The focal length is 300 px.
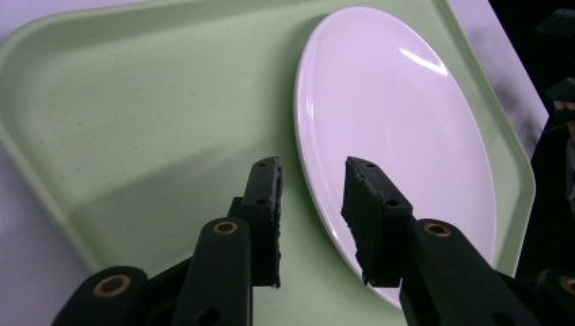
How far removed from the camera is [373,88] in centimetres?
20.6

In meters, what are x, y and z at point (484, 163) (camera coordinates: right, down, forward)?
(0.168, 0.000, 0.250)

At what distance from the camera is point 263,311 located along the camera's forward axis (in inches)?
5.11

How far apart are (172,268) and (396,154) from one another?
0.17 m

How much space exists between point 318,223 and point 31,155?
0.12 meters

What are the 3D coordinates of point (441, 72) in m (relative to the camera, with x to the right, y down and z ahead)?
(0.131, -0.077, 0.249)

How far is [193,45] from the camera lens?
0.457 feet

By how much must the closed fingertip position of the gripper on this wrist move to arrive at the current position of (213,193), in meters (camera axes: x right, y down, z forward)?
(-0.042, 0.006, 0.015)

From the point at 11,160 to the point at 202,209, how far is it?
63mm

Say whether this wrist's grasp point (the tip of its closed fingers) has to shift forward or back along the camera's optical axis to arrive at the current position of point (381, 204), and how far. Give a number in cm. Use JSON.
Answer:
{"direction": "back", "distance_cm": 4.0}

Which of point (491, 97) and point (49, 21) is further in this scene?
point (491, 97)

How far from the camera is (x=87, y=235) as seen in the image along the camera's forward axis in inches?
3.79

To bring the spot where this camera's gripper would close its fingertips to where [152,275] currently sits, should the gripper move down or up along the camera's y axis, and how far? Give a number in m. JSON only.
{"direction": "down", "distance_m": 0.034}

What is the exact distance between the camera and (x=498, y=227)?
0.907 ft

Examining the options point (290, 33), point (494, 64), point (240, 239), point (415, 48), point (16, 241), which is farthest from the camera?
point (494, 64)

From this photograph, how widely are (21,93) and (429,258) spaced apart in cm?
12.9

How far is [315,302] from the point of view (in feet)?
0.48

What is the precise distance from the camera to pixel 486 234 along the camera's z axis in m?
0.24

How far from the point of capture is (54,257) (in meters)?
0.09

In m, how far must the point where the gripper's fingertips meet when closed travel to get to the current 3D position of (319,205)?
0.03

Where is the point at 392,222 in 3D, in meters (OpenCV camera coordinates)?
(0.026, 0.014, 0.073)

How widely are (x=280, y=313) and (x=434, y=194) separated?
144mm

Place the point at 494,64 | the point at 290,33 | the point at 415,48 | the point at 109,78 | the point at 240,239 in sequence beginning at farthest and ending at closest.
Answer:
the point at 494,64
the point at 415,48
the point at 290,33
the point at 109,78
the point at 240,239

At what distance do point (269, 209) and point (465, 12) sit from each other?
1.455 ft

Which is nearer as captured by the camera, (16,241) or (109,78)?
(16,241)

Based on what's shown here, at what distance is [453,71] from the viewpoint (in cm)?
30.9
